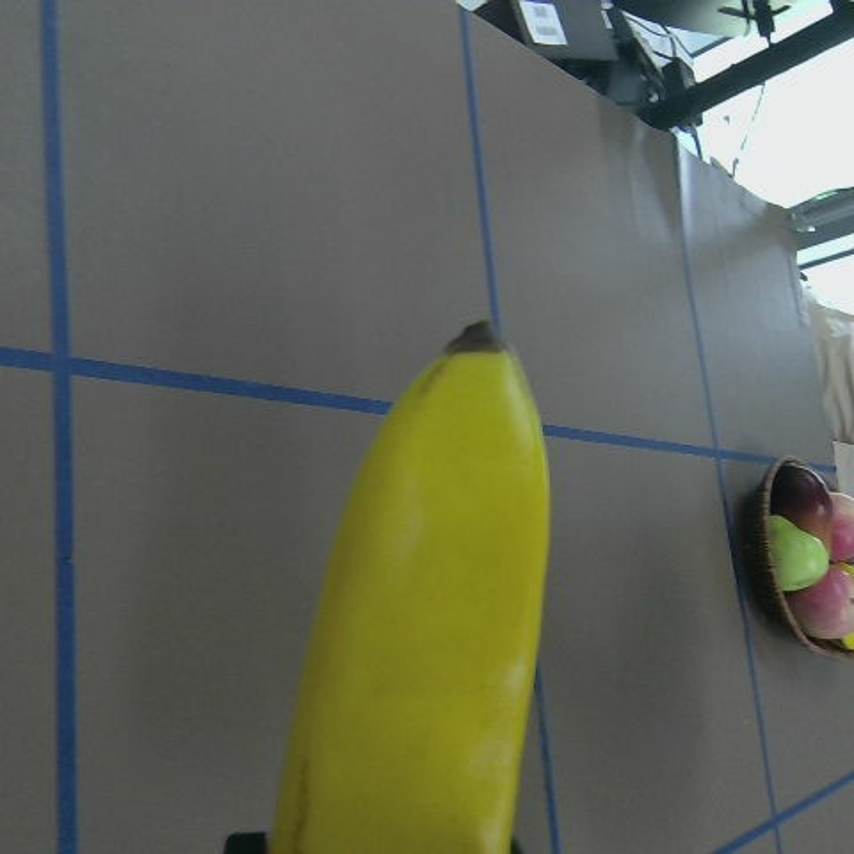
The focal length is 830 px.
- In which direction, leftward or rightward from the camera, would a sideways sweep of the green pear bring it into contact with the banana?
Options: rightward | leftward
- leftward
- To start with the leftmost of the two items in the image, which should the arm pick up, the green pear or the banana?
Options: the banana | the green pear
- the banana
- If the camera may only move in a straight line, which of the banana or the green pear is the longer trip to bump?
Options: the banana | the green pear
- the green pear
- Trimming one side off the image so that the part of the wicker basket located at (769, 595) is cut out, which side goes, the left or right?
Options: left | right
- right
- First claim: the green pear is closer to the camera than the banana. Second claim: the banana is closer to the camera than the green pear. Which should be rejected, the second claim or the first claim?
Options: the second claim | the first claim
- the first claim
